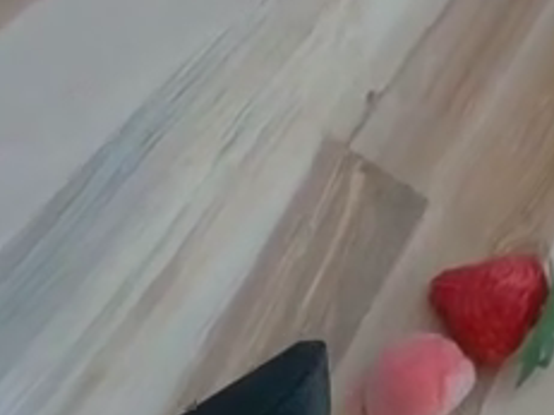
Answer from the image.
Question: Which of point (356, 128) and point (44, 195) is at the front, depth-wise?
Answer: That's point (44, 195).

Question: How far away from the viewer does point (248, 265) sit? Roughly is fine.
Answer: Depth: 22cm.

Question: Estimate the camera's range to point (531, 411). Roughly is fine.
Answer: I'd estimate 22cm.

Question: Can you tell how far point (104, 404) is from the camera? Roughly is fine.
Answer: Maybe 20cm.

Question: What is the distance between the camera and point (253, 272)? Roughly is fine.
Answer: Somewhere near 22cm.

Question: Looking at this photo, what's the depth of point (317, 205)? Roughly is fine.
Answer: 24cm from the camera.

